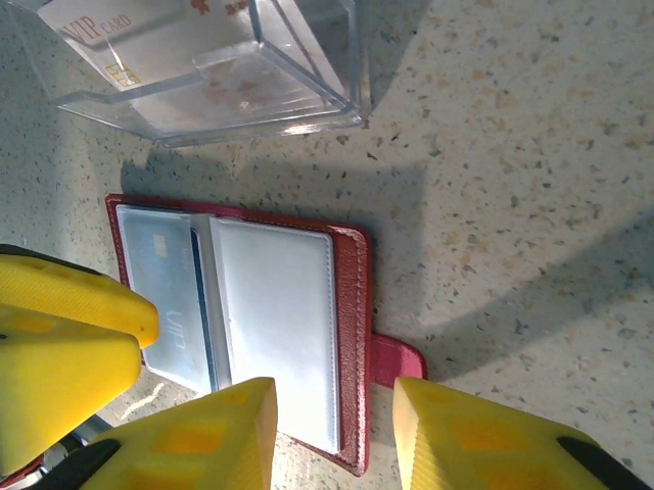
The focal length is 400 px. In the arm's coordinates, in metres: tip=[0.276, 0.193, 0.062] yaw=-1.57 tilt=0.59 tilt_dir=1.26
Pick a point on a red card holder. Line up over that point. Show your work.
Red card holder: at (393, 359)
Going straight down, the gripper lands at: (417, 313)
Error right in the image: about -0.006 m
Error up in the image: about -0.019 m
Image right, in the arm's axes = (cos(yaw), sin(yaw)) = (cos(-1.57), sin(-1.57)) = (0.001, -1.000)
Image up, in the arm's axes = (-sin(yaw), cos(yaw)) = (1.000, 0.001)
Move = error right * image right + error up * image up = -0.006 * (0.001, -1.000) + (-0.019) * (1.000, 0.001) = (-0.019, 0.006) m
New position = tip + move = (0.276, 0.193) + (-0.019, 0.006) = (0.257, 0.199) m
Length of the move = sqrt((-0.019)^2 + 0.006^2) = 0.01992 m
Lined up before the move (within 0.02 m)? 0.01992 < 0.02, so yes
